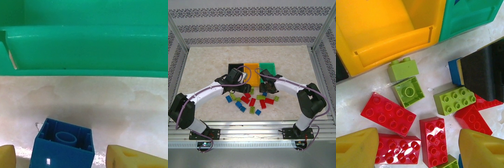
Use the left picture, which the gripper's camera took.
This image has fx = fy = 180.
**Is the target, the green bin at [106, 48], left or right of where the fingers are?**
right

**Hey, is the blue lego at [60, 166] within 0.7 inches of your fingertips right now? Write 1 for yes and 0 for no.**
1

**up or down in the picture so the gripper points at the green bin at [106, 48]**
up

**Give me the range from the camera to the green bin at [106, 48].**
roughly 2.9 inches

